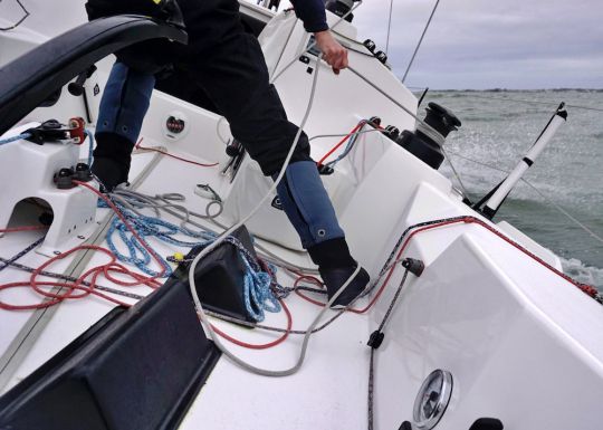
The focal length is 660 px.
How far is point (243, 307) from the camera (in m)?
1.703
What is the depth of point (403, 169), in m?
2.114
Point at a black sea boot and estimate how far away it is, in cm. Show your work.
Pixel: (319, 230)
Endpoints: (289, 164), (352, 299)
Span in the image = sqrt((352 - 289)^2 + (299 - 164)^2) = 149 px
True span ≈ 43.0 cm
Depth = focal length * true span / span in the image = 660 * 43.0 / 149 = 190.5 cm
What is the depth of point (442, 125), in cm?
227.5
